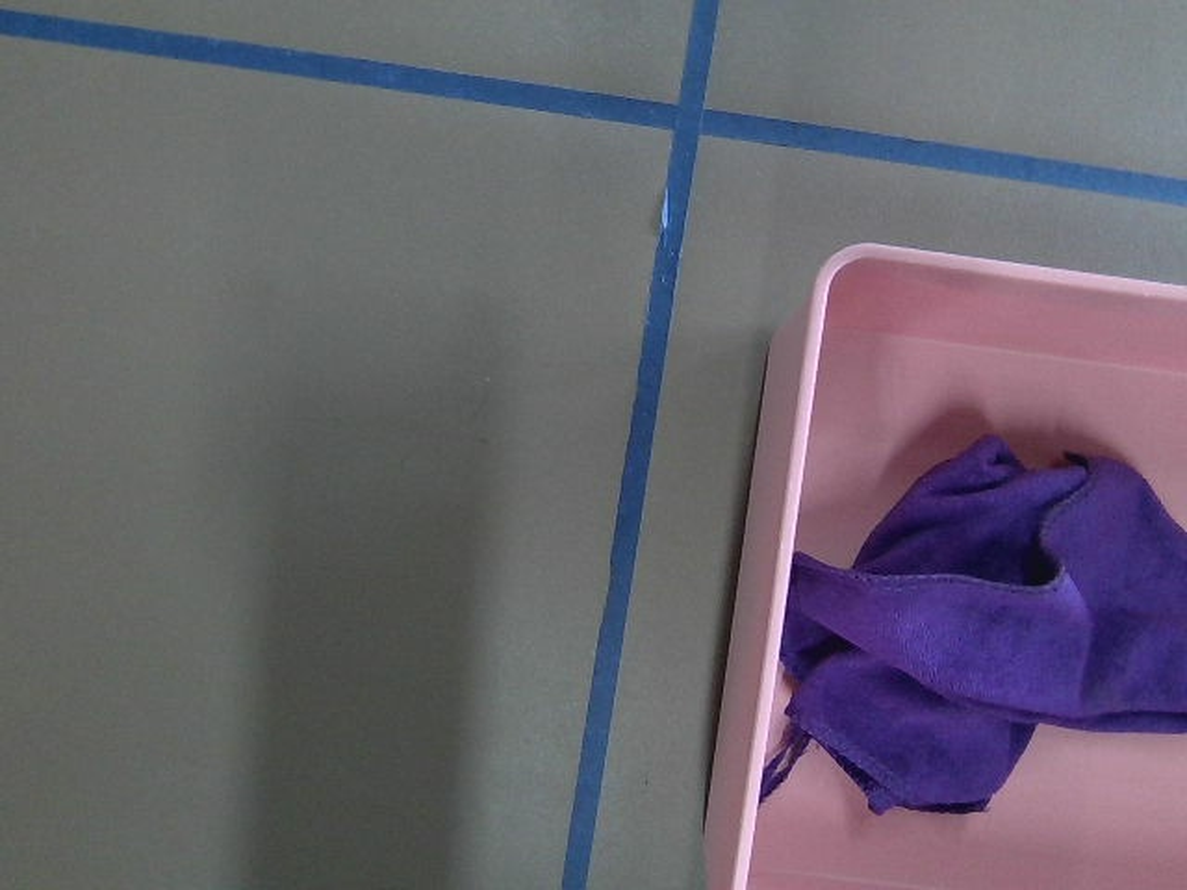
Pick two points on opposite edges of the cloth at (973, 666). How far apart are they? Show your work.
Actual size ≈ 14.7 cm
Endpoints: (973, 445), (973, 811)
Size in the image = 811 - 445 = 366 px
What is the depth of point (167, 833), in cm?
35.5
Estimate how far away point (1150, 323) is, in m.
0.28
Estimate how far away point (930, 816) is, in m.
0.35
